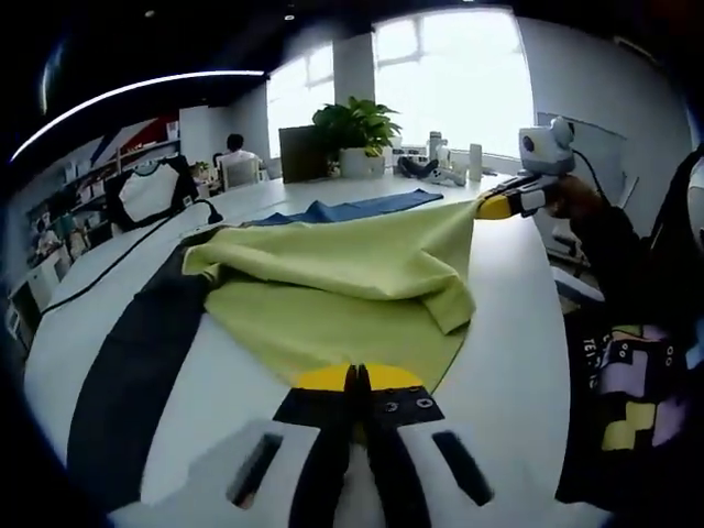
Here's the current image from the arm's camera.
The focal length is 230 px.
From the lens, pixel 264,109 is about 340.4 cm away.
From the lens, the yellow garment at 341,286 is about 18.1 cm away.
In this photo, of pixel 367,213 and pixel 384,95, the one closer to the camera is pixel 367,213.
From pixel 384,95 to the yellow garment at 341,286 it is 283.8 cm.
Seen from the camera, pixel 519,347 lies at a depth of 12.1 cm.
